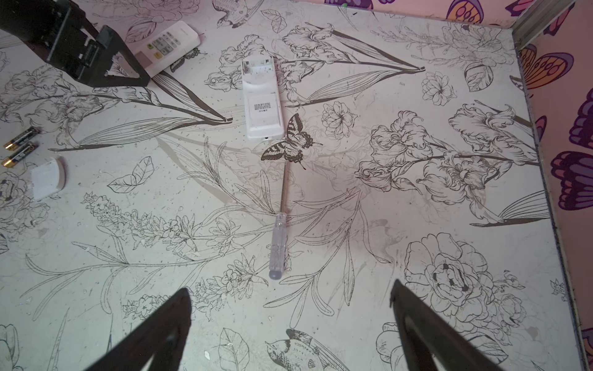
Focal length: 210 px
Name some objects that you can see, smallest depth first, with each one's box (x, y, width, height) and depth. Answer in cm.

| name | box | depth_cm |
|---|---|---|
| clear handle screwdriver | [269, 162, 19, 118] | 26.0 |
| white remote control | [242, 55, 42, 85] | 30.7 |
| white remote control | [133, 21, 67, 57] | 34.9 |

